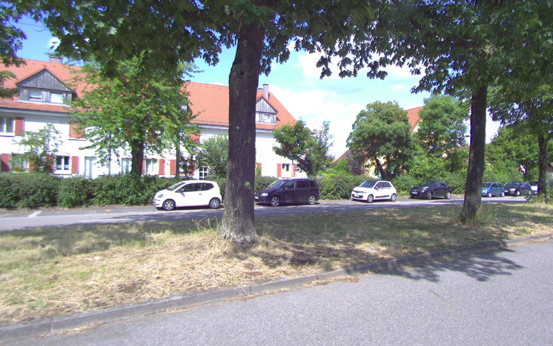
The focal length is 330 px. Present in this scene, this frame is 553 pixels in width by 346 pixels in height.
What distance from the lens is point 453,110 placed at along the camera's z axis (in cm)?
3040

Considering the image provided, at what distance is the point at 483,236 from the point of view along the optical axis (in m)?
7.31

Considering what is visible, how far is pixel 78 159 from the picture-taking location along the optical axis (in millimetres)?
27023

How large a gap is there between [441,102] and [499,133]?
1602 centimetres

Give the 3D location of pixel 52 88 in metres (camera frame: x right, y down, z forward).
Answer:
(-18.40, -6.67, 26.81)

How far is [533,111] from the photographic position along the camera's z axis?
16.4 m

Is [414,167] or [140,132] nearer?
[140,132]

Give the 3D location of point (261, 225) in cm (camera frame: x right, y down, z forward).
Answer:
(-40, 137, 882)

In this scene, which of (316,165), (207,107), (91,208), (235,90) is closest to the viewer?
(235,90)

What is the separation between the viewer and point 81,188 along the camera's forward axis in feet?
55.1

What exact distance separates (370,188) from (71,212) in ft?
61.0

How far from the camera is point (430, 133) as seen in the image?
3120 centimetres

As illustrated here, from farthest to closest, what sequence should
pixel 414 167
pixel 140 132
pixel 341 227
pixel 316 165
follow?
1. pixel 414 167
2. pixel 316 165
3. pixel 140 132
4. pixel 341 227

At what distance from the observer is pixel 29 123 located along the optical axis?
25.6 metres

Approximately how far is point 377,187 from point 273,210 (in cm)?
1086

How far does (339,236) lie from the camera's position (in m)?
7.16

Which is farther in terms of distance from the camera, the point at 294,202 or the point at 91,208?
the point at 294,202

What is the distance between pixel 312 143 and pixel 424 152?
13.3m

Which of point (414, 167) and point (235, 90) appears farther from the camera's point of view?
point (414, 167)

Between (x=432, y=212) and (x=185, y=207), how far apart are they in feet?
40.2

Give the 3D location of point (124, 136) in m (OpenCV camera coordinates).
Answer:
(-8.02, -1.85, 17.25)

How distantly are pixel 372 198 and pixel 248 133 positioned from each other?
801 inches

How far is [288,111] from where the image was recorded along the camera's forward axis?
3773cm
